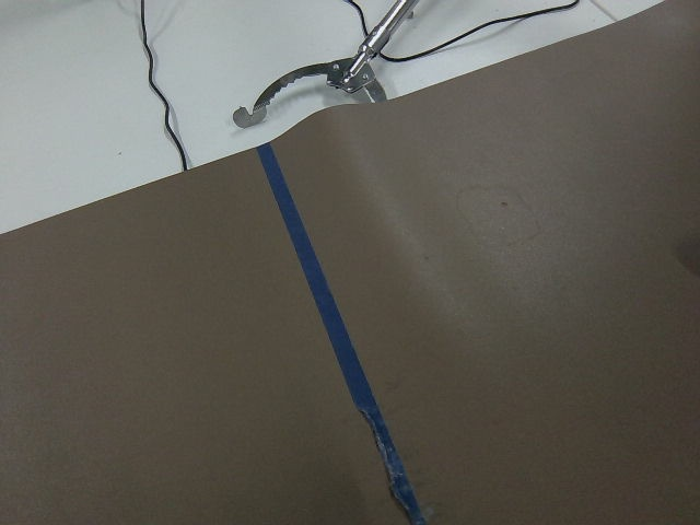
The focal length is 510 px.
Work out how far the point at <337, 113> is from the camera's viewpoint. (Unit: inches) The camera is 13.9 inches from the point at <337, 113>.
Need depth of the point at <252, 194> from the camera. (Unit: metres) About 0.331 metres.
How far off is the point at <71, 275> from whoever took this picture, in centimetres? Roughly 31.5 centimetres.
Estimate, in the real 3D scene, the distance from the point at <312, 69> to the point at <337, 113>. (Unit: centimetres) Close to 20.0 centimetres.
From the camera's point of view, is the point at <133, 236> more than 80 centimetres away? nope
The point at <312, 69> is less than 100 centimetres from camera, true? yep
